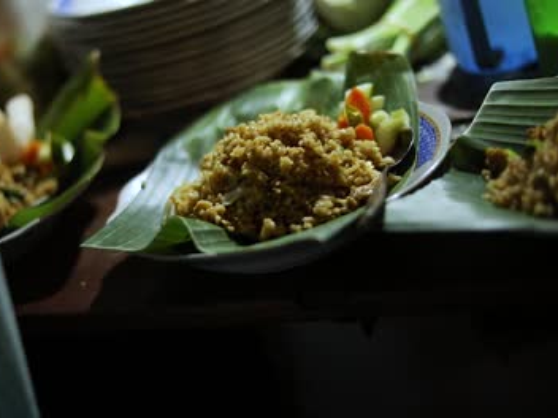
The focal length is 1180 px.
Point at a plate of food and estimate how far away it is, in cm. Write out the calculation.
Pixel: (279, 173)
Edge pixels: (86, 246), (435, 110)
Apparent size = √((435 − 86)² + (246 − 110)²) = 375 px
True size ≈ 24.9 cm
Depth = focal length × true size / apparent size = 1180 × 24.9 / 375 = 78.4 cm
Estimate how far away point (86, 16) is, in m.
1.030
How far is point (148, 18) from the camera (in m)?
0.996
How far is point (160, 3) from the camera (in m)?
0.986
